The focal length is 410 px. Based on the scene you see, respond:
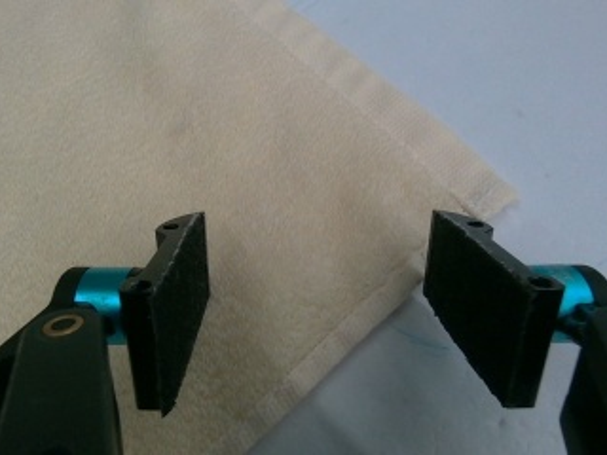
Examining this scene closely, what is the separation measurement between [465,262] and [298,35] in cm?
11.0

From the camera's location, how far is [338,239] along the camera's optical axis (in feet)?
0.386

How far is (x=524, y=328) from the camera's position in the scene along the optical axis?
67 mm

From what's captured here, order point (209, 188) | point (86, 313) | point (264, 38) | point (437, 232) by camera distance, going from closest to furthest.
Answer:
point (86, 313), point (437, 232), point (209, 188), point (264, 38)

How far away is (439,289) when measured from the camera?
0.094m

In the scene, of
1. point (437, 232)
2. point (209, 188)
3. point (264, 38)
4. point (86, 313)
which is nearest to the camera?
point (86, 313)

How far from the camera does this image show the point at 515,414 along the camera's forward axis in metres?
0.099

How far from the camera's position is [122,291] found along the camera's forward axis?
0.064 metres

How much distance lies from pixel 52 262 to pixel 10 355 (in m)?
0.060

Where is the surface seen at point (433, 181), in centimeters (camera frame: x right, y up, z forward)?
(3.8, 1.4, 12.6)

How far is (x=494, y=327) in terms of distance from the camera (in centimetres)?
7.4

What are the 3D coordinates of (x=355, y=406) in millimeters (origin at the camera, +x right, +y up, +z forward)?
(12, -43, 99)

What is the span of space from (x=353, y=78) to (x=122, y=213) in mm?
89

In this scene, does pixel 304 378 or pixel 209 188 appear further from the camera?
pixel 209 188

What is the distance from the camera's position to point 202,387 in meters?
0.090

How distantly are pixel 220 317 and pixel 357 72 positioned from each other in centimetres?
9.8

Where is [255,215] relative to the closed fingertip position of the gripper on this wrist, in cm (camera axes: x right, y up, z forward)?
(-1.5, 1.2, 0.7)

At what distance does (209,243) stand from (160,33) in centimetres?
9.3

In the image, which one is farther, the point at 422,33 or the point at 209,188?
the point at 422,33

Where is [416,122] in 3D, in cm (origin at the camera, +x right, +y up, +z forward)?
(3.6, 3.4, 13.6)

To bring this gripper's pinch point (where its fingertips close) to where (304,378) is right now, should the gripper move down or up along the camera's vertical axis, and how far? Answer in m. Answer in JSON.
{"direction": "down", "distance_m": 0.029}

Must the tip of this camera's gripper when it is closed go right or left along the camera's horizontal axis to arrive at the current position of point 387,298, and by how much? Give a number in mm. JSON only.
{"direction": "right", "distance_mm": 21}

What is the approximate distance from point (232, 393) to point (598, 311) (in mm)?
71

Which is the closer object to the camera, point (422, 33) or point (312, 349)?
point (312, 349)

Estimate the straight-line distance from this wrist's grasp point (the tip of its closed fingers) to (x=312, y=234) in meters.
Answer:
0.009

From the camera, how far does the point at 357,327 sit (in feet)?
0.352

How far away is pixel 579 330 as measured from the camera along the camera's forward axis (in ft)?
0.238
